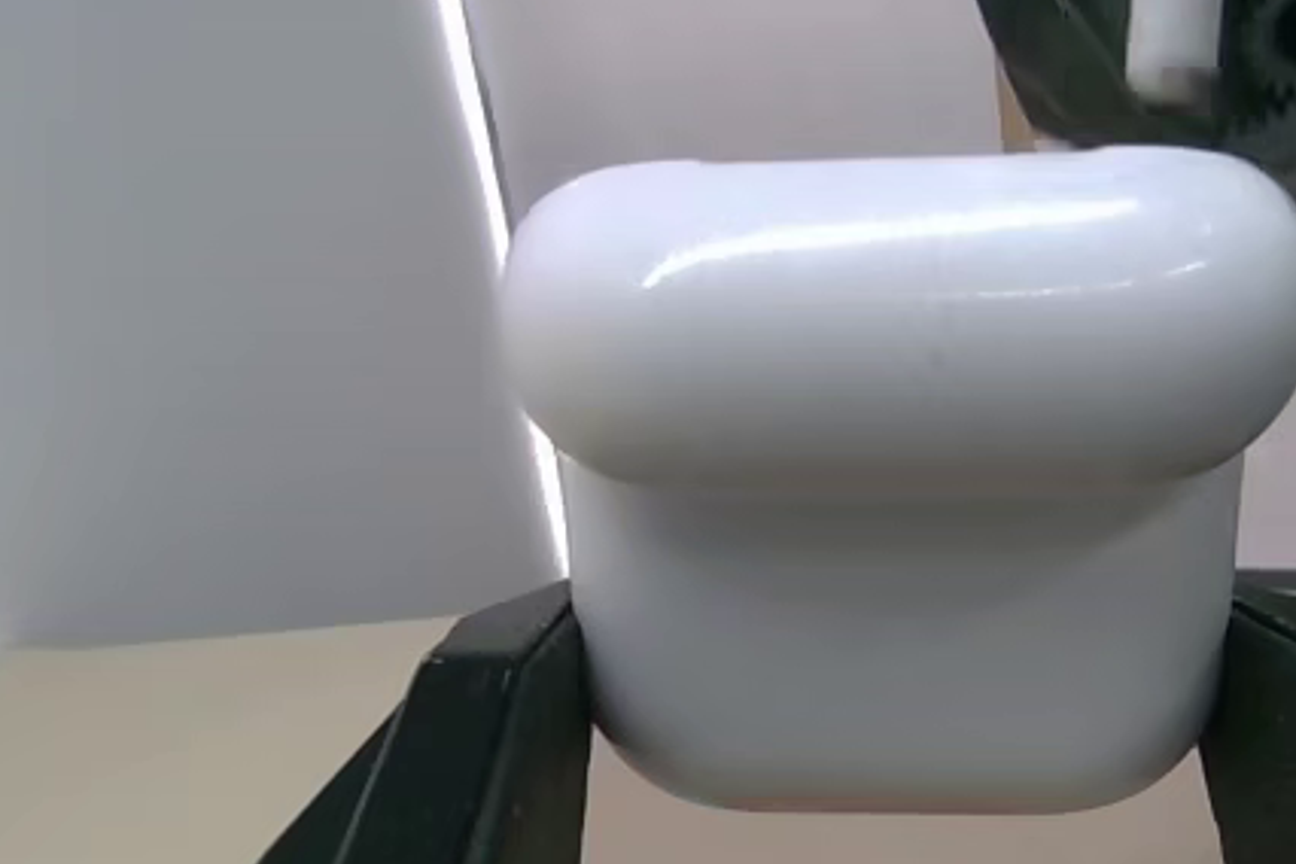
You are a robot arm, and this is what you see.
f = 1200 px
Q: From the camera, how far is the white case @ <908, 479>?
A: about 7.5 centimeters
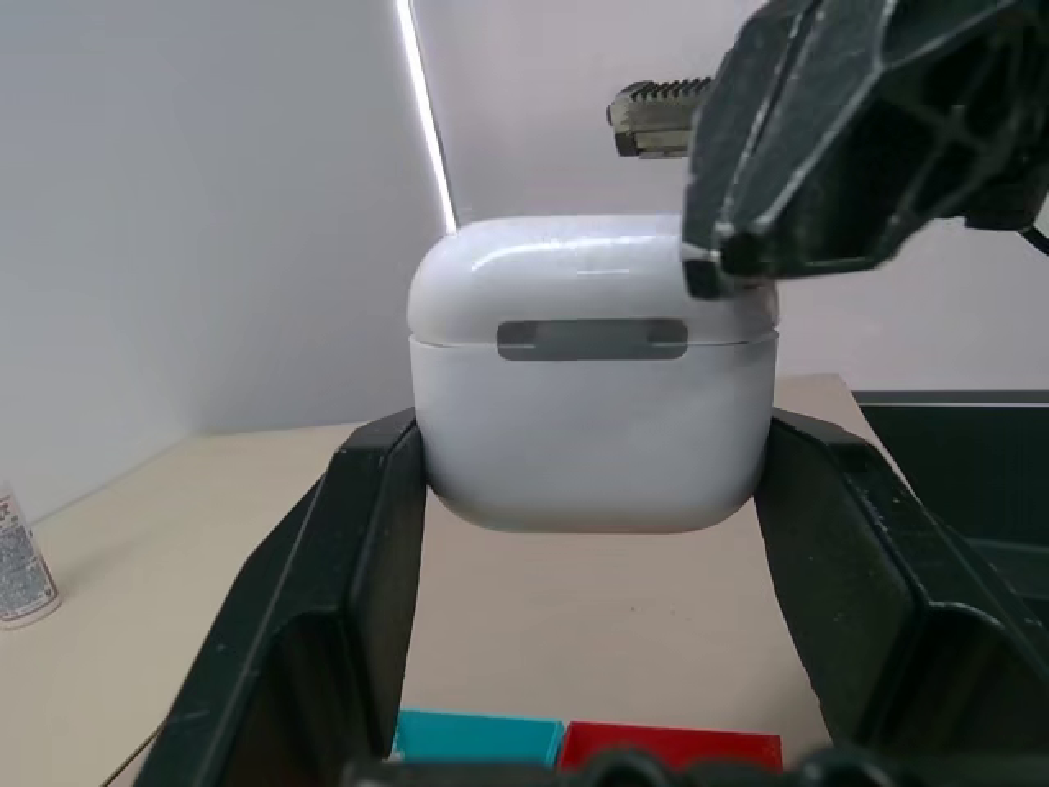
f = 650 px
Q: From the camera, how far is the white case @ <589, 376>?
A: about 7.9 centimeters
